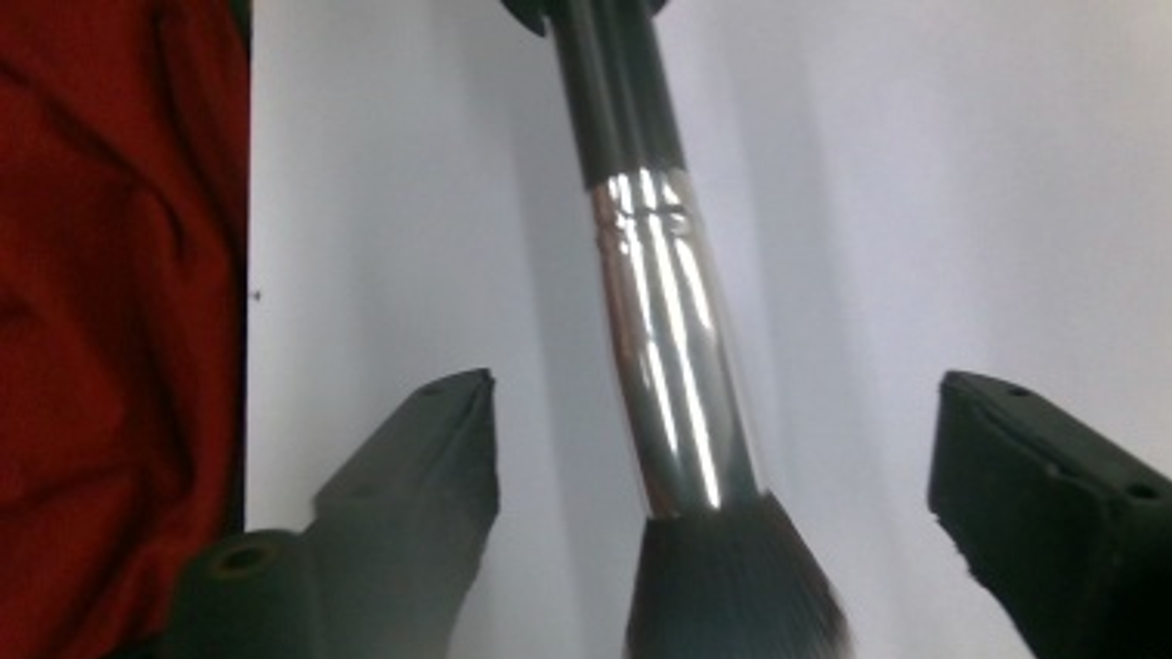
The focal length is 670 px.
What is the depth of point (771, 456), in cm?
16.8
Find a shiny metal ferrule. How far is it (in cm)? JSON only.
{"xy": [663, 289], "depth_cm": 9.6}
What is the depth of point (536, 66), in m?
0.17
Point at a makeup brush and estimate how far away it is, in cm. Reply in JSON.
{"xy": [740, 641], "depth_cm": 8.8}
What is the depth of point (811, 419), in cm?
16.8
